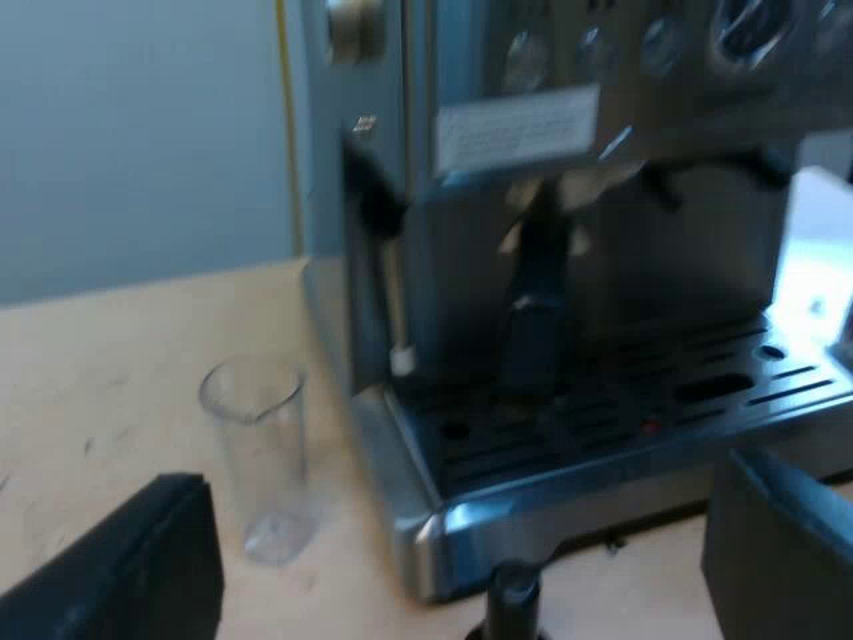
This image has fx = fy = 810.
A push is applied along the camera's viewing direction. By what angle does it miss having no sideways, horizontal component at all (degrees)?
57
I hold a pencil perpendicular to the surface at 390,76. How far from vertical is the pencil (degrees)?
87
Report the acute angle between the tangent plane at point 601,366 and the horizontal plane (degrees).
1
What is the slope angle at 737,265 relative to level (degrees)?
88
